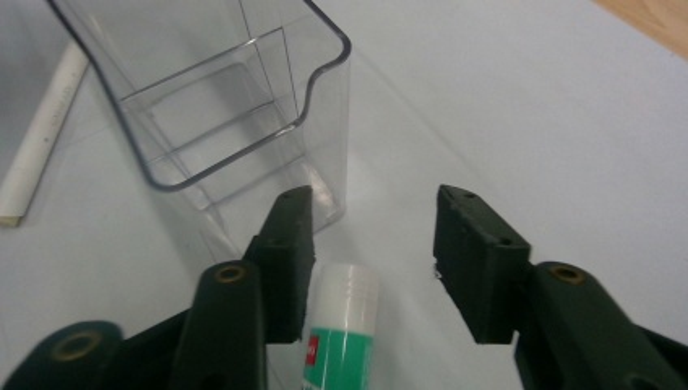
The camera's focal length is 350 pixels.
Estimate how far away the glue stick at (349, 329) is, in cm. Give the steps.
Real span ≈ 2.3 cm
Edges: (312, 325), (374, 332)
Span in the image = √((374 − 312)² + (332 − 325)²) = 62 px
Depth = focal length × real span ÷ span in the image = 350 × 2.3 ÷ 62 = 13.0 cm
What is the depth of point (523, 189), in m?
0.183
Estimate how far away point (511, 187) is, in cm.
18.3
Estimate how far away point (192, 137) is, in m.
0.200
